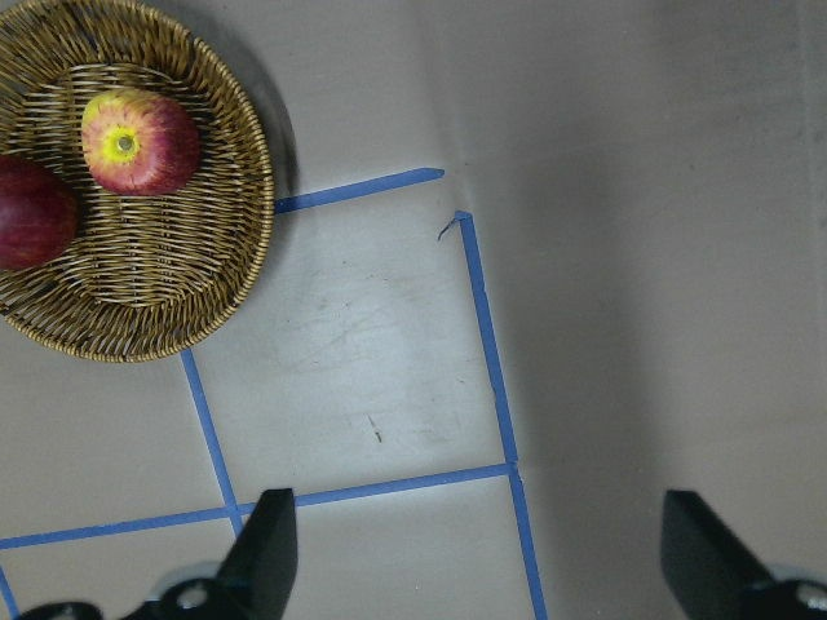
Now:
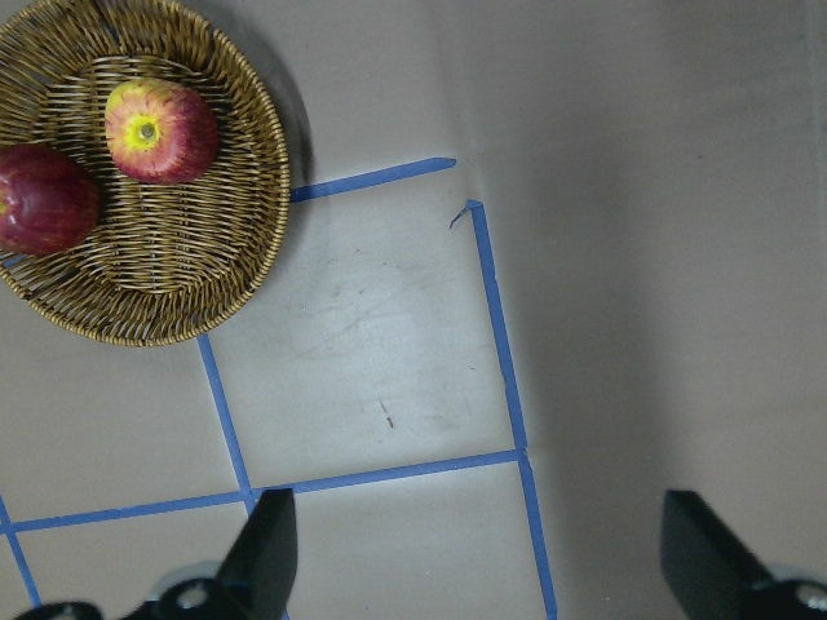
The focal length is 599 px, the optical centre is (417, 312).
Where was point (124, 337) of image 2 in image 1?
[104, 353]
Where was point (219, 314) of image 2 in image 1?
[201, 329]
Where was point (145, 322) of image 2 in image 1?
[126, 337]
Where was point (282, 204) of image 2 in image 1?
[266, 217]
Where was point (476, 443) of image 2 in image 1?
[466, 457]
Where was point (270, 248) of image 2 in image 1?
[254, 262]
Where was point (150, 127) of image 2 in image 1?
[128, 139]
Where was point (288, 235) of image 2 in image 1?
[273, 247]
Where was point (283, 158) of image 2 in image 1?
[267, 169]
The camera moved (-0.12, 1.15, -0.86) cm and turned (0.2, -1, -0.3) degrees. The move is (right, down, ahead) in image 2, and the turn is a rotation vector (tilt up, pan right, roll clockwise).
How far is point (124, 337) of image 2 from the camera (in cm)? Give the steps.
Match in image 1: (104, 353)
Lens distortion: small
Corrected for the turn = (104, 353) rotated by (-0.2, 1, 0.3) degrees = (117, 353)
Disparity in y = 353 - 337 = 16 px
Pixels from centre = 353 - 312 = 41 px
Depth = (focal length * move down - pixels from centre * move ahead) / disparity = (599 * 1.15 - 41 * (-0.86)) / 16 = (688.85 - (-35.26)) / 16 = 724.11 / 16 = 45.3 cm
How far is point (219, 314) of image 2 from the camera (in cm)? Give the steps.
Match in image 1: (201, 329)
Lens distortion: small
Corrected for the turn = (201, 329) rotated by (-0.2, 1, 0.3) degrees = (213, 330)
Disparity in y = 330 - 314 = 16 px
Pixels from centre = 330 - 312 = 18 px
Depth = (focal length * move down - pixels from centre * move ahead) / disparity = (599 * 1.15 - 18 * (-0.86)) / 16 = (688.85 - (-15.48)) / 16 = 704.33 / 16 = 44.0 cm
